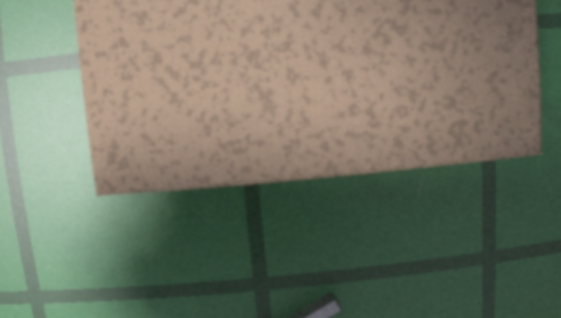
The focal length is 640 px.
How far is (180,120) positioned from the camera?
4.38 inches

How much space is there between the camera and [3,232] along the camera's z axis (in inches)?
5.54

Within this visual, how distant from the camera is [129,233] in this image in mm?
142

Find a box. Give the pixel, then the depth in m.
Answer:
[307, 52], 0.110 m

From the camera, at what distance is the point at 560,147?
5.58 inches

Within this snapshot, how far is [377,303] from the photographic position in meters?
0.147

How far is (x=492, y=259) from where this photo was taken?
14.6 cm
